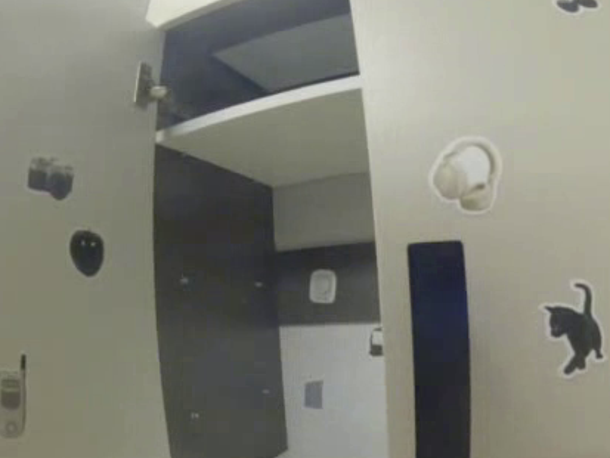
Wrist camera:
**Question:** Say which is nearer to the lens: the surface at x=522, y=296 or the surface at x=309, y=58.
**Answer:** The surface at x=522, y=296

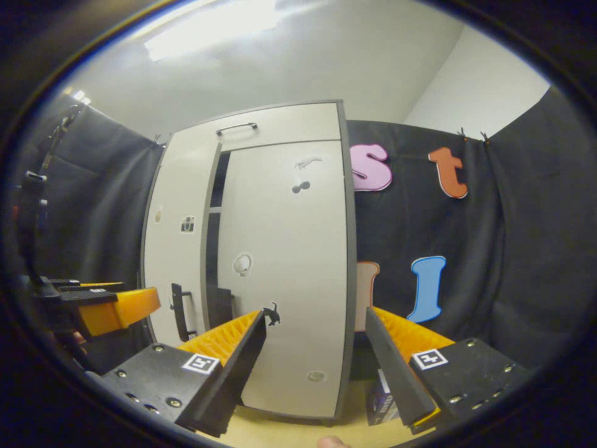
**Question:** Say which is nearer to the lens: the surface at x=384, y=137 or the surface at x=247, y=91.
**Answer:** The surface at x=384, y=137

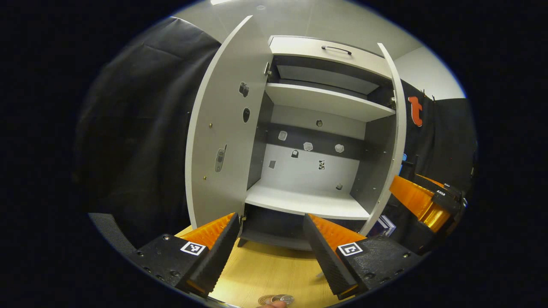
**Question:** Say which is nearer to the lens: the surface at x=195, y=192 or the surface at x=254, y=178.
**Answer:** The surface at x=195, y=192

